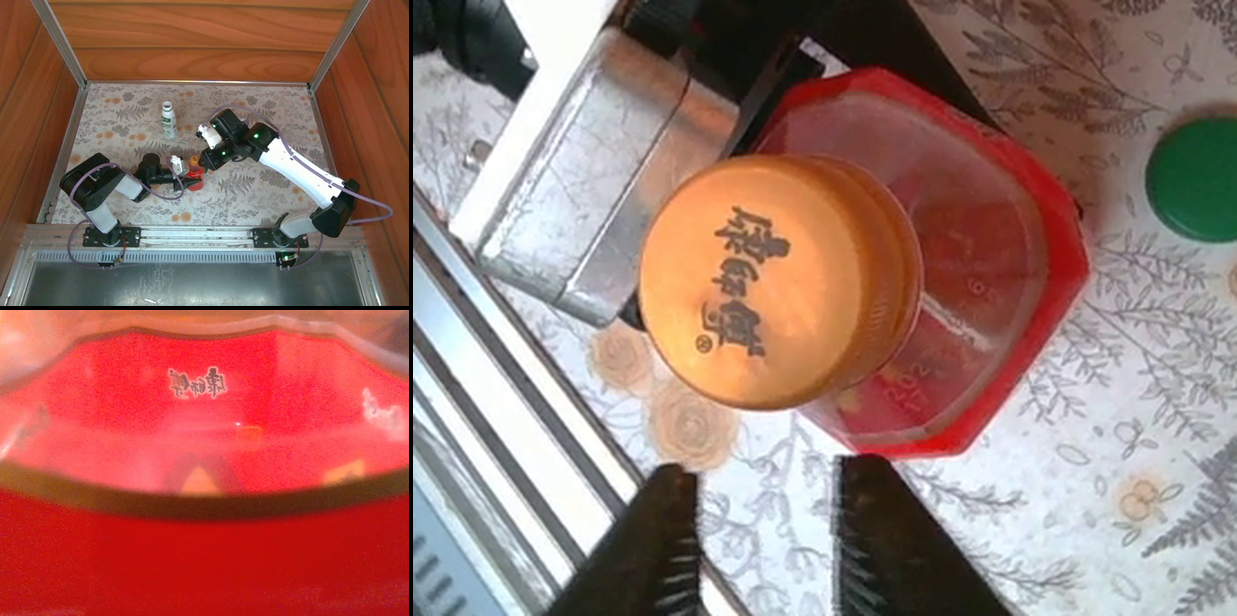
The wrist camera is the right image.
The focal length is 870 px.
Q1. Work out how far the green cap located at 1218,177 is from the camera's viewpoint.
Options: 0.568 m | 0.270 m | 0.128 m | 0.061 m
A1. 0.270 m

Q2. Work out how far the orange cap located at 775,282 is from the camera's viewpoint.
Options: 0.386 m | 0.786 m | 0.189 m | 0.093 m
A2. 0.093 m

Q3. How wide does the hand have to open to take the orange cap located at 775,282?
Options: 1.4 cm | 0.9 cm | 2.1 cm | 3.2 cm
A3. 3.2 cm

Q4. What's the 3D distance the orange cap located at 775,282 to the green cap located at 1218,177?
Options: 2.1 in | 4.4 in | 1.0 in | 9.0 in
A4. 9.0 in

